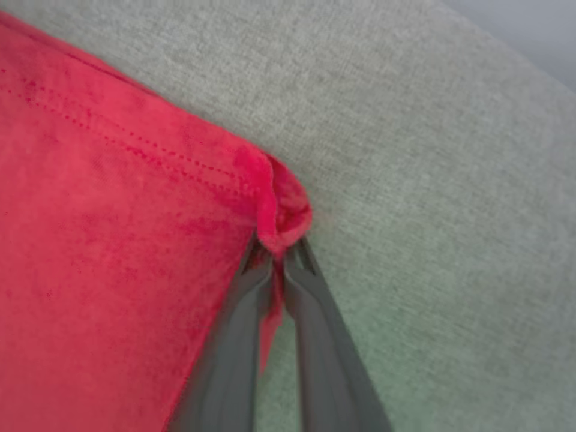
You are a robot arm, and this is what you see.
(1) Depth to the surface at (x=546, y=290), please. I need it in cm.
Solution: 11.1 centimeters
(2) Compute the depth of the surface at (x=543, y=206) in camera coordinates. I need it in cm.
Solution: 10.9 centimeters
(3) Straight-line distance, the surface at (x=161, y=272) to the surface at (x=407, y=351)? I need it in cm.
Solution: 8.7 centimeters
(4) Give me the depth of the surface at (x=555, y=394). I need it in cm.
Solution: 11.6 centimeters
